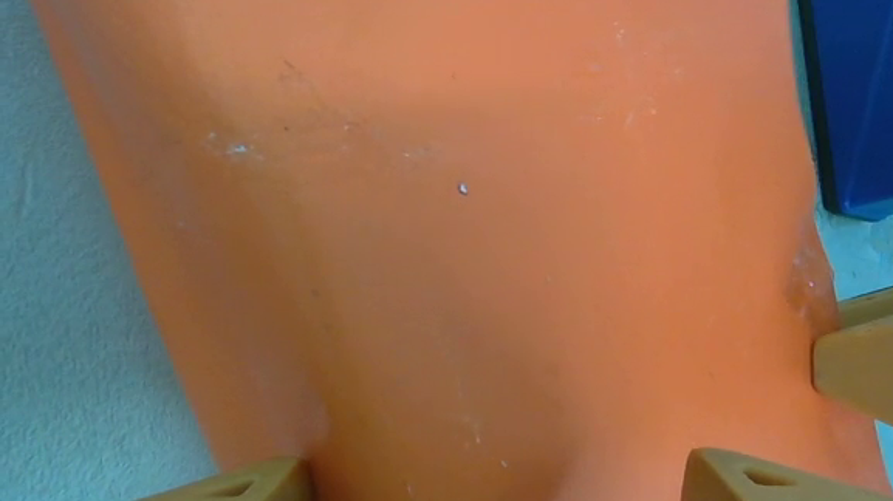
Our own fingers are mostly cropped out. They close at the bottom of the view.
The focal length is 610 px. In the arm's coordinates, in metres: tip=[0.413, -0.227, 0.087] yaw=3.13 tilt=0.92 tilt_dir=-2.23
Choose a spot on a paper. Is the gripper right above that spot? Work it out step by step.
Paper: pixel (466, 203)
Going straight down, the gripper lands at: (484, 477)
Offset right in the picture ≈ -0.007 m
Offset up in the picture ≈ 0.044 m
Picture right, in the arm's axes = (cos(yaw), sin(yaw)) = (cos(3.13), sin(3.13)) = (-1.000, 0.012)
Picture up, in the arm's axes = (-sin(yaw), cos(yaw)) = (-0.012, -1.000)
Move = offset right · picture right + offset up · picture up = -0.007 · (-1.000, 0.012) + 0.044 · (-0.012, -1.000) = (0.006, -0.044) m
Goal = tip + move = (0.413, -0.227) + (0.006, -0.044) = (0.419, -0.271) m
Distance to move = √(0.006² + (-0.044)²) = 0.044 m
Lined up (within 0.02 m)? 0.044 ≥ 0.02, so no
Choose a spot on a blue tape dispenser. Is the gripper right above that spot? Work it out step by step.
Blue tape dispenser: pixel (890, 62)
Going straight down, the gripper lands at: (484, 477)
Offset right in the picture ≈ 0.280 m
Offset up in the picture ≈ 0.189 m
Picture right, in the arm's axes = (cos(yaw), sin(yaw)) = (cos(3.13), sin(3.13)) = (-1.000, 0.012)
Picture up, in the arm's axes = (-sin(yaw), cos(yaw)) = (-0.012, -1.000)
Move = offset right · picture right + offset up · picture up = 0.280 · (-1.000, 0.012) + 0.189 · (-0.012, -1.000) = (-0.282, -0.186) m
Goal = tip + move = (0.413, -0.227) + (-0.282, -0.186) = (0.131, -0.413) m
Distance to move = √((-0.282)² + (-0.186)²) = 0.338 m
Lined up (within 0.02 m)? 0.338 ≥ 0.02, so no
